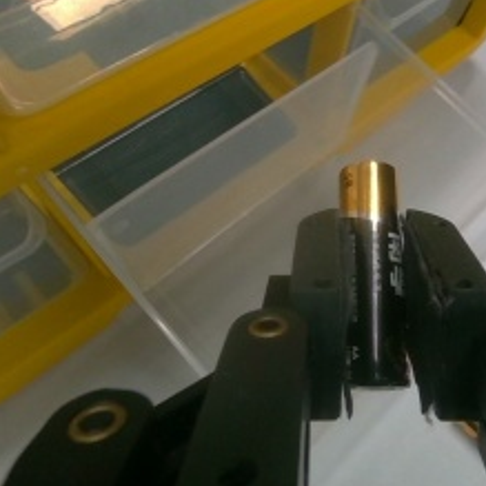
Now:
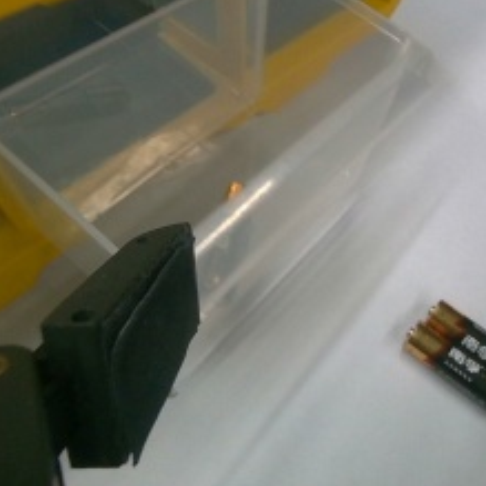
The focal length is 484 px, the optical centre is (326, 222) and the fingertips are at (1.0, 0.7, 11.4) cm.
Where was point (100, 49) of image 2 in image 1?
[208, 151]
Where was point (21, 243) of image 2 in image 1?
[106, 289]
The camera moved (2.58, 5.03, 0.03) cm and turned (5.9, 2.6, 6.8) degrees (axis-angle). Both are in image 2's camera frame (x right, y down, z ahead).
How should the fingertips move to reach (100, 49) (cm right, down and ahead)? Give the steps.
Same point in image 1: (208, 151)
Lens distortion: small
With the camera's turn undone = (208, 151) rotated by (-5.9, -2.6, -6.8) degrees = (181, 216)
Shift in y = 216 − 49 = 167 px
Pixels from centre = 216 − 222 = -6 px
Depth = (focal length × move down − pixels from centre × move ahead) ÷ shift = (484 × 5.03 − (-6) × 0.03) ÷ 167 = (2434.52 − (-0.18)) ÷ 167 = 2434.7 ÷ 167 = 14.6 cm
Right of the camera = (x − centre x) × depth ÷ focal length = (100 − 326) × 14.6 ÷ 484 = -6.8 cm
Down from the camera = (y − centre y) × depth ÷ focal length = (49 − 222) × 14.6 ÷ 484 = -5.2 cm
From the fingertips = (right, down, depth) − fingertips = (-6.8, -5.2, 14.6) − (1.0, 0.7, 11.4) = (-7.8, -5.9, 3.2) cm
Would the fingertips close on that exact spot? no
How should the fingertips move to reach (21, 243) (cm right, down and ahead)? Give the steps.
Same point in image 1: (106, 289)
Lens distortion: small
With the camera's turn undone = (106, 289) rotated by (-5.9, -2.6, -6.8) degrees = (87, 371)
Shift in y = 371 − 243 = 128 px
Pixels from centre = 371 − 222 = 149 px
Depth = (focal length × move down − pixels from centre × move ahead) ÷ shift = (484 × 5.03 − 149 × 0.03) ÷ 128 = (2434.52 − 4.47) ÷ 128 = 2430.05 ÷ 128 = 19.0 cm
Right of the camera = (x − centre x) × depth ÷ focal length = (21 − 326) × 19.0 ÷ 484 = -12.0 cm
Down from the camera = (y − centre y) × depth ÷ focal length = (243 − 222) × 19.0 ÷ 484 = 0.8 cm
From the fingertips = (right, down, depth) − fingertips = (-12.0, 0.8, 19.0) − (1.0, 0.7, 11.4) = (-13.0, 0.1, 7.6) cm
Would the fingertips close on that exact spot? no
